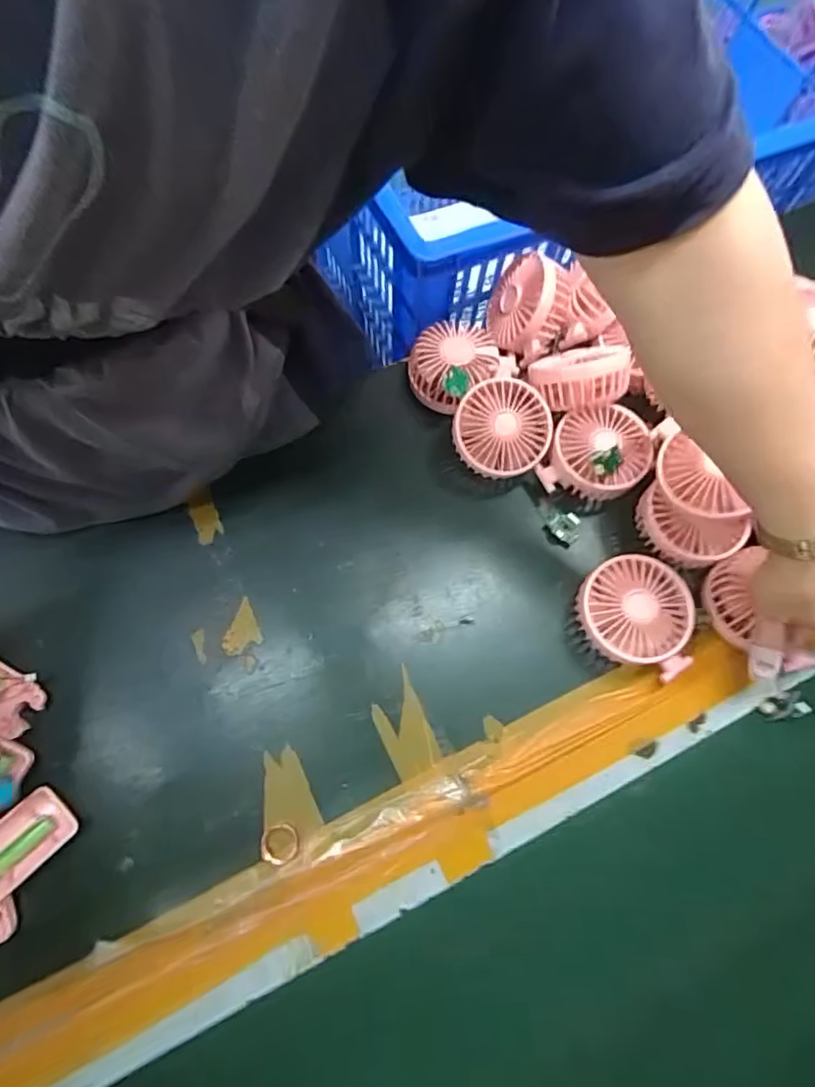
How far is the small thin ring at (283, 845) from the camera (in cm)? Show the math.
Opposite edges: (279, 823), (279, 866)
Physical size ~ 3.4 cm
Size in the image = 866 - 823 = 43 px
Focal length ~ 530 px
Depth = focal length * physical size / size in the image = 530 * 3.4 / 43 = 41.9 cm
